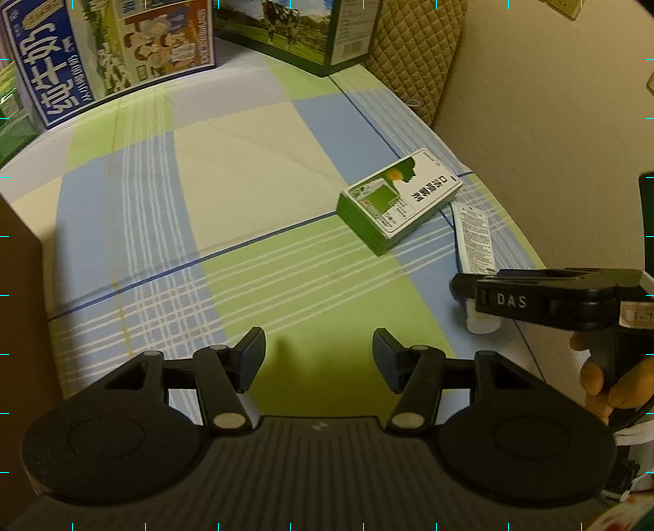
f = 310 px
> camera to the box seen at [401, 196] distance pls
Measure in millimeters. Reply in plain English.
From the lens, the box seen at [401, 196] is about 251mm away.
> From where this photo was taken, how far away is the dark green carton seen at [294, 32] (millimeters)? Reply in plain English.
Relative to the camera, the dark green carton seen at [294, 32] sits at a depth of 336mm.
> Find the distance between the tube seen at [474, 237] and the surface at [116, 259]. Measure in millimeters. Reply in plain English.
Straight-line distance, the tube seen at [474, 237] to the surface at [116, 259]: 326mm.
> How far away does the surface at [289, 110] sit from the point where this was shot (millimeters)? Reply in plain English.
The estimated depth of the surface at [289, 110] from the camera is 332mm.
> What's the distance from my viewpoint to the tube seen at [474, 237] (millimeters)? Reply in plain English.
The z-distance from the camera to the tube seen at [474, 237] is 267mm.
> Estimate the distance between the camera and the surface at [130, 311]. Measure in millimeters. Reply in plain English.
The depth of the surface at [130, 311] is 202mm.
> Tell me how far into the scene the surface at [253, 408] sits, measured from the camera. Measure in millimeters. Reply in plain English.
The range from the camera to the surface at [253, 408] is 186mm.
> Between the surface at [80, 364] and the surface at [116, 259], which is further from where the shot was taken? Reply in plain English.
Between the surface at [80, 364] and the surface at [116, 259], the one that lies farther from the camera is the surface at [116, 259].
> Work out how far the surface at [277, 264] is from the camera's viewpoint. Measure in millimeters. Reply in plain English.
Seen from the camera, the surface at [277, 264] lies at a depth of 238mm.
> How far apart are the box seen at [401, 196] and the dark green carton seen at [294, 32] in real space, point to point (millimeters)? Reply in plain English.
Straight-line distance, the box seen at [401, 196] to the dark green carton seen at [294, 32]: 293mm.
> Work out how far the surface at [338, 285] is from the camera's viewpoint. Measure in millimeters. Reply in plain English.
From the lens, the surface at [338, 285] is about 237mm away.
